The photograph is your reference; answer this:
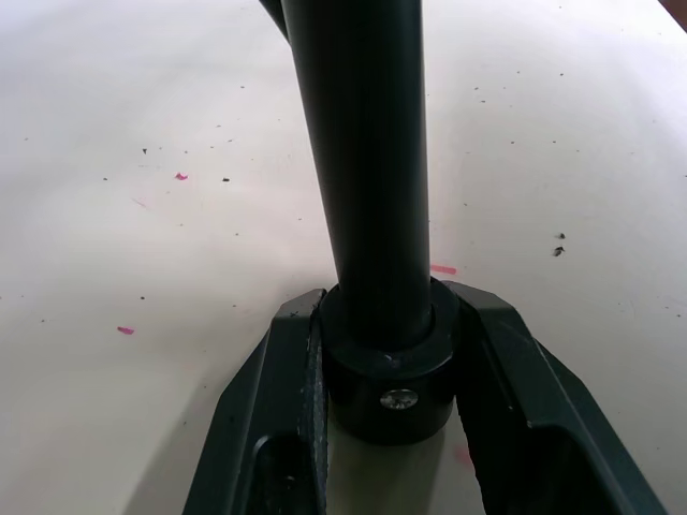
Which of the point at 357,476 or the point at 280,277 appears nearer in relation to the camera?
the point at 357,476

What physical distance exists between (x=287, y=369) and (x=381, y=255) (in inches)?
0.89

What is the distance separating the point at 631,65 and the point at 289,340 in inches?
9.51

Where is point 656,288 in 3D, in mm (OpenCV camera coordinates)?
(87, 9, 115)

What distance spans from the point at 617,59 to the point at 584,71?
29 mm

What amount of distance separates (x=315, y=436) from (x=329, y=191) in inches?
1.43

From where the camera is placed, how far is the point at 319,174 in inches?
2.54

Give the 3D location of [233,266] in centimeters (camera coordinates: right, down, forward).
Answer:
(-3.1, 0.3, 11.9)

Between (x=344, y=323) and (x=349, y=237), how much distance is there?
0.02 m

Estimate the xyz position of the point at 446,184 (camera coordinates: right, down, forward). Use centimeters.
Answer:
(3.5, -2.5, 14.5)

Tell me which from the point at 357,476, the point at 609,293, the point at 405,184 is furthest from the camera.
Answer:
the point at 609,293

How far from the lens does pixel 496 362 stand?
0.07 meters

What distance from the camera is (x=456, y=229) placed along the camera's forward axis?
0.428 ft

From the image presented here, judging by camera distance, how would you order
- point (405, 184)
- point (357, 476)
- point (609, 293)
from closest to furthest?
point (405, 184)
point (357, 476)
point (609, 293)

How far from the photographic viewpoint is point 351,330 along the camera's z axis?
0.08 m

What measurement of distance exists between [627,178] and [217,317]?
0.15 meters

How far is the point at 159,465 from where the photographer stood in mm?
84

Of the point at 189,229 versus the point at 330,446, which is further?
the point at 189,229

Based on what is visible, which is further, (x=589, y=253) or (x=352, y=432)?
(x=589, y=253)

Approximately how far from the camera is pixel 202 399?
9.2 centimetres

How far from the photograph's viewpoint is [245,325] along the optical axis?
0.11 meters

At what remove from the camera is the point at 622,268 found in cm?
12.0

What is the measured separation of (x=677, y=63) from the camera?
8.54 inches
